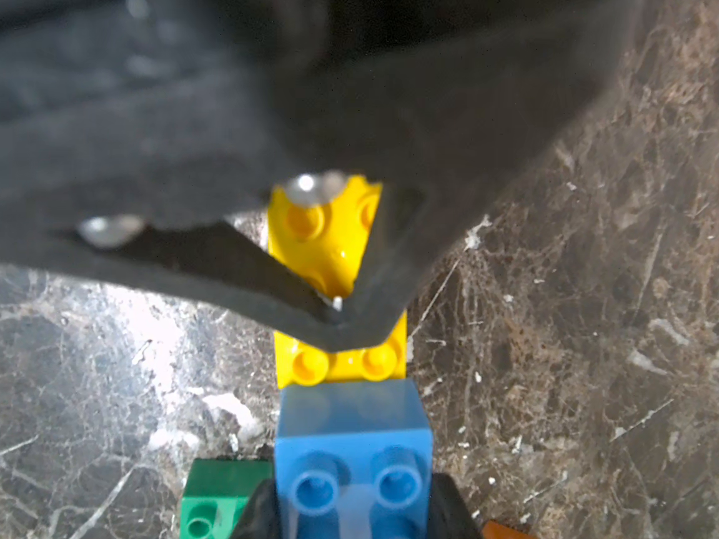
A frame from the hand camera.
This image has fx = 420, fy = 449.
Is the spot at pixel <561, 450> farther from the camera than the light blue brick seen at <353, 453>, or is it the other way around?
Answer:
The spot at pixel <561, 450>.
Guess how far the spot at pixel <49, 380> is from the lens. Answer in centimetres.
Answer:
15.2 cm.
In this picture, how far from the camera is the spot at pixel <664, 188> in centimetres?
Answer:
17.0 cm.
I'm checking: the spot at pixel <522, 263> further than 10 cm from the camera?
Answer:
Yes.
